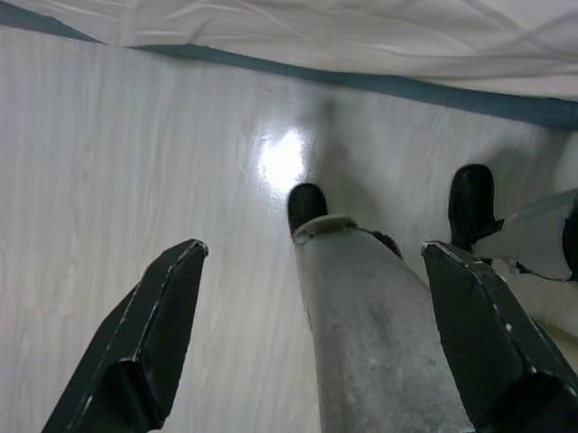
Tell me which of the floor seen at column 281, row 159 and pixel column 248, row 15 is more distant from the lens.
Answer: The farther one is the floor seen at column 281, row 159.
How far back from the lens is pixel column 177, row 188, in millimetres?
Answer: Estimated at 644 millimetres.
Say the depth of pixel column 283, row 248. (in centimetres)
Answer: The depth is 65.1 centimetres.
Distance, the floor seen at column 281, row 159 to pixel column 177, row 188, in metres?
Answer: ~0.190 metres
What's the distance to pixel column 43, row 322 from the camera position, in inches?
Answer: 27.6 inches.
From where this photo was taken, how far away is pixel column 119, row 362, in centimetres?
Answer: That's 6.6 centimetres.
